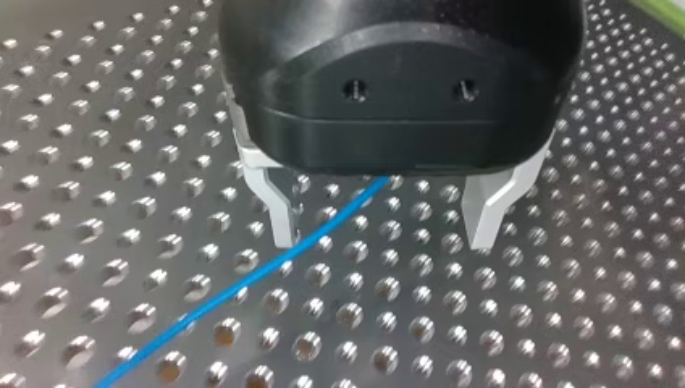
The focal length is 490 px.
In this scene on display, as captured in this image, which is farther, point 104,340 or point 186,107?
point 186,107

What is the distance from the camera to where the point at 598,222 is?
0.802ft

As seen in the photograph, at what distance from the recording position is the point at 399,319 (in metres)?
0.19

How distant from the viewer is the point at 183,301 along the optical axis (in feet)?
0.56

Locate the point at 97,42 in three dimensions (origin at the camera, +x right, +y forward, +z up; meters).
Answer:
(-0.120, 0.237, 0.080)

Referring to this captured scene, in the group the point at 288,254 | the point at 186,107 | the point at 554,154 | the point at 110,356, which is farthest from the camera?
the point at 554,154

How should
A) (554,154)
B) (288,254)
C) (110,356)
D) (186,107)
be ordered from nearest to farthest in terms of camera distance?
(110,356), (288,254), (186,107), (554,154)

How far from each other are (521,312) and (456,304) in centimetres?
2.8

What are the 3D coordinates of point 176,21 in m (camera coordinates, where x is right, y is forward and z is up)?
(-0.090, 0.260, 0.099)

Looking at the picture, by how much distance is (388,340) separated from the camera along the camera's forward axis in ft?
0.59

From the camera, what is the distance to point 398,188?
8.90 inches

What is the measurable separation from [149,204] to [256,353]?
7.2 cm

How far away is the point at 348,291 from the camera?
18.8 centimetres

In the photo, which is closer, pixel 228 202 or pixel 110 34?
pixel 228 202

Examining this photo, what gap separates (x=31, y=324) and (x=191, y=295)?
49 millimetres

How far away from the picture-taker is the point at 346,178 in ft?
0.73

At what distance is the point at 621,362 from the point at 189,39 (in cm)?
24.9

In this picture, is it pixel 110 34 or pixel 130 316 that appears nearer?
pixel 130 316

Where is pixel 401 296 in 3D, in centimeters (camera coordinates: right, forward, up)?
(2.1, 19.3, -3.4)

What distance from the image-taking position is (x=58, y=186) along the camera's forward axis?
0.611 ft

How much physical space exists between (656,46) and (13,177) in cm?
42.2

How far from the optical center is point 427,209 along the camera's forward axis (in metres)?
0.22
